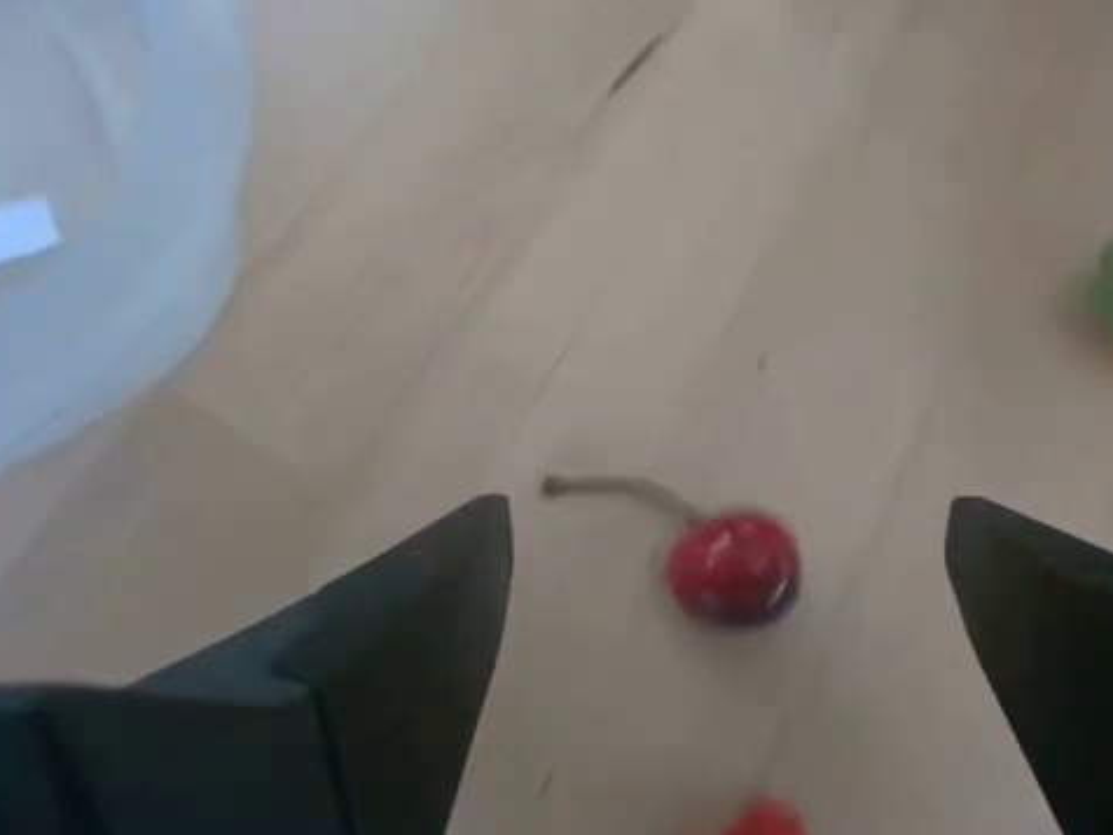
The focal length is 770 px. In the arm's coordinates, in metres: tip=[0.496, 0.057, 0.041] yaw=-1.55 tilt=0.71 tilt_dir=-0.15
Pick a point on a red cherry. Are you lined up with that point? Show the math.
Red cherry: pixel (733, 569)
Going straight down, the gripper lands at: (672, 585)
Offset right in the image: about 0.010 m
Offset up in the image: about 0.002 m
Image right, in the arm's axes = (cos(yaw), sin(yaw)) = (cos(-1.55), sin(-1.55)) = (0.021, -1.000)
Image up, in the arm's axes = (-sin(yaw), cos(yaw)) = (1.000, 0.021)
Move = offset right * image right + offset up * image up = 0.010 * (0.021, -1.000) + 0.002 * (1.000, 0.021) = (0.002, -0.010) m
Goal = tip + move = (0.496, 0.057) + (0.002, -0.010) = (0.498, 0.047) m
Length of the move = sqrt(0.002^2 + (-0.010)^2) = 0.010 m
Lined up (within 0.02 m)? 0.010 < 0.02, so yes
